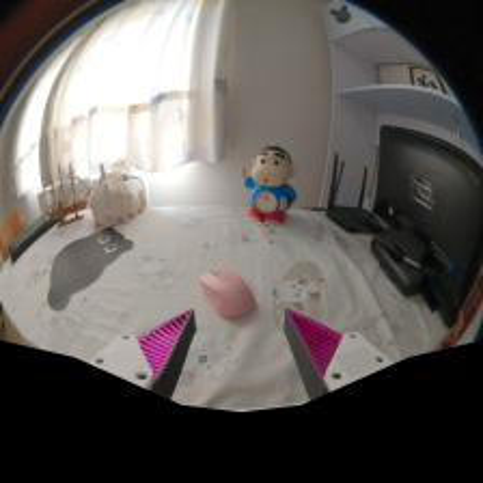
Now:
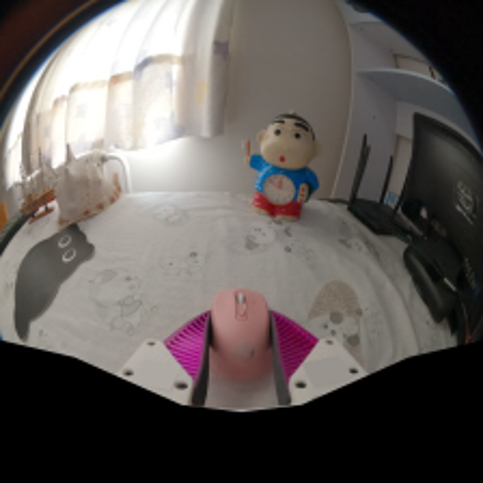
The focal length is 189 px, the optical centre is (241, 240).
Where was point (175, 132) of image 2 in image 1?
[187, 157]
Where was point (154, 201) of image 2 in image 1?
[174, 213]
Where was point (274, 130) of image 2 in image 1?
[260, 159]
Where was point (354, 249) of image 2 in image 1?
[325, 241]
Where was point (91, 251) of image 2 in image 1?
[130, 244]
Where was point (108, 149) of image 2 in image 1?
[130, 170]
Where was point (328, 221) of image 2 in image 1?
[307, 224]
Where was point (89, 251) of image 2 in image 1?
[128, 244]
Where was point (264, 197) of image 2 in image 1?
[256, 208]
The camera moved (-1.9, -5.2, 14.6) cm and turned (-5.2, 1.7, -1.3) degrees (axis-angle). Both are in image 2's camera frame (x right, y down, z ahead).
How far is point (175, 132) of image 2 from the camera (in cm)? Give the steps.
Match in image 1: (187, 157)
Lens distortion: too large to triangulate
Depth ≈ 52.9 cm
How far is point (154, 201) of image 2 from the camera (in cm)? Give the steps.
Match in image 1: (174, 213)
Lens distortion: too large to triangulate
Depth ≈ 41.9 cm
